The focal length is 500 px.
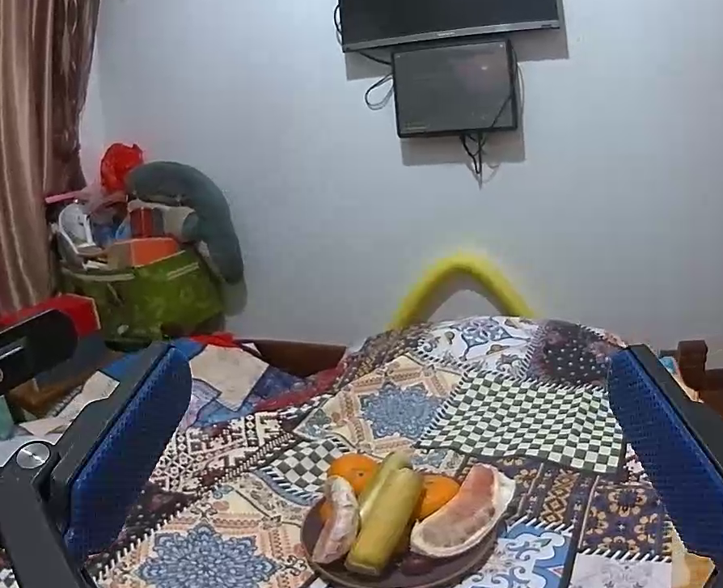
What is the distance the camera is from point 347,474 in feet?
1.714

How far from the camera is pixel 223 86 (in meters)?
1.822

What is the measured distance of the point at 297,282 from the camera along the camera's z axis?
6.436 ft

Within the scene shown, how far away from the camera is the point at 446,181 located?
162.9cm

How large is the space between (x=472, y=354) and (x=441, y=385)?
3.31 inches

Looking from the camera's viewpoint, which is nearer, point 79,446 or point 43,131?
point 79,446

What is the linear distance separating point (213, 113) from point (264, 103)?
0.828ft

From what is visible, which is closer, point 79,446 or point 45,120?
point 79,446

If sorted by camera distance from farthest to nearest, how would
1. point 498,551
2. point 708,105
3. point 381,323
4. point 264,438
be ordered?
point 381,323 → point 708,105 → point 264,438 → point 498,551

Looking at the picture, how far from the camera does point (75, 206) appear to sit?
1.901 metres

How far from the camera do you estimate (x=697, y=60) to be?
118.3 centimetres

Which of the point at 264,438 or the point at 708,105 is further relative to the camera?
the point at 708,105

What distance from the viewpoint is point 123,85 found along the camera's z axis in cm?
201.6

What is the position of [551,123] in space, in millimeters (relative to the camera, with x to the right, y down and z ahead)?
(602, -530, 1438)

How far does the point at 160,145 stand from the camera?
2018 mm

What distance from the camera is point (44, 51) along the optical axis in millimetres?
1697

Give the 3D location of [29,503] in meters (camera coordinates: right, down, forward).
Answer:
(-0.056, 0.038, 0.066)

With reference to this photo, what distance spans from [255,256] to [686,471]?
198.7cm

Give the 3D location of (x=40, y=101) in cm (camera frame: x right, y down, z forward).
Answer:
(-143.4, -77.0, 175.1)

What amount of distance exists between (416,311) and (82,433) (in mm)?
1743

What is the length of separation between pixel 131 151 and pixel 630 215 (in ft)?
6.693

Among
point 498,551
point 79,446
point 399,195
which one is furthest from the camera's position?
point 399,195

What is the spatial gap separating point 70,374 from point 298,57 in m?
1.318
